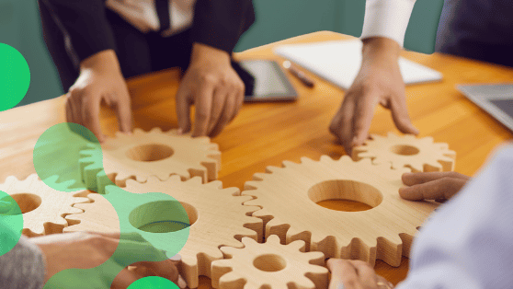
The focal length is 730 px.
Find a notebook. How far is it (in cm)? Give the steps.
Location: (347, 63)
Edge pixels: (275, 52), (440, 77)
Apparent size = √((440 - 275)² + (77 - 52)²) = 167 px
True size ≈ 30.9 cm
Distance from the camera = focal length · true size / apparent size = 730 · 30.9 / 167 = 135.1 cm
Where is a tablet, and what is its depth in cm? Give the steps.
Location: (267, 82)
Edge pixels: (239, 62), (293, 100)
Apparent size = √((293 - 239)² + (100 - 62)²) = 66 px
True size ≈ 11.4 cm
Distance from the camera = focal length · true size / apparent size = 730 · 11.4 / 66 = 126.1 cm
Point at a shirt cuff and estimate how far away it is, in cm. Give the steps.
Location: (387, 17)
Edge pixels: (363, 27), (414, 4)
Apparent size = √((414 - 363)² + (27 - 4)²) = 56 px
True size ≈ 8.7 cm
Distance from the camera = focal length · true size / apparent size = 730 · 8.7 / 56 = 113.4 cm
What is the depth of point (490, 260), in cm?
62.7
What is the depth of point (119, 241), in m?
0.806
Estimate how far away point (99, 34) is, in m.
1.122
